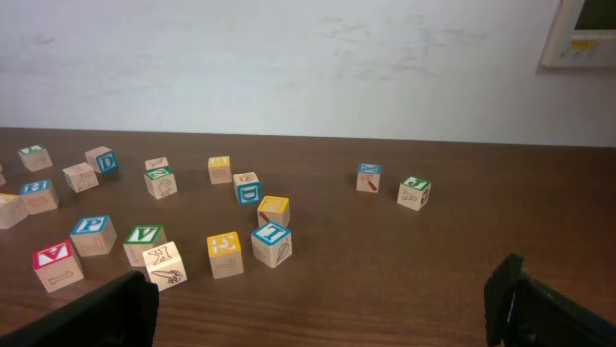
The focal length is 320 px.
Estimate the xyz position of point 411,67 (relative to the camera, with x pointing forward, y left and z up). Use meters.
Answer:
(0.564, -0.181, 0.185)

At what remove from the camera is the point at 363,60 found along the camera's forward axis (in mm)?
564

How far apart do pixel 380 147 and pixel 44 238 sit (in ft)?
1.679

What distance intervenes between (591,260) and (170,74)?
67.9 cm

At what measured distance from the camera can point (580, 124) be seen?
0.586 m

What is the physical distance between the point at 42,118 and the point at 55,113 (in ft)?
0.117

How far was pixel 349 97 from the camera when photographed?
599mm

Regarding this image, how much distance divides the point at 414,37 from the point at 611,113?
15.00 inches

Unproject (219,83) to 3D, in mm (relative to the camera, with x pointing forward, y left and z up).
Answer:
(604, 166, 169)

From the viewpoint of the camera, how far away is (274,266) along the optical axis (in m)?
0.334

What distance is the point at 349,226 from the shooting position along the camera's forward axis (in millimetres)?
394

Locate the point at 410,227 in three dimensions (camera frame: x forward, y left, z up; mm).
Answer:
(393, -124, -66)

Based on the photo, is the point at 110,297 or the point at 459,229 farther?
the point at 459,229

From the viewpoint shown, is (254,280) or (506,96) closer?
(254,280)

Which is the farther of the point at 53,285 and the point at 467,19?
the point at 467,19

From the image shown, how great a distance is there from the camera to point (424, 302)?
29.8cm

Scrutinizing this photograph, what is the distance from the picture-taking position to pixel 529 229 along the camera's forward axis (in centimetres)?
39.0

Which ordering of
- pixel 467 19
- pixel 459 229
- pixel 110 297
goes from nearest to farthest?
pixel 110 297
pixel 459 229
pixel 467 19

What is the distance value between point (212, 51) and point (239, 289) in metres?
0.437

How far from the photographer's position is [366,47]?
0.553m

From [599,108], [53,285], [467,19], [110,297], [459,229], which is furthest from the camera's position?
[599,108]

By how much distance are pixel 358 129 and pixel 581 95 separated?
1.271 feet

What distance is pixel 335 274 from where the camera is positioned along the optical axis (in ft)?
1.077
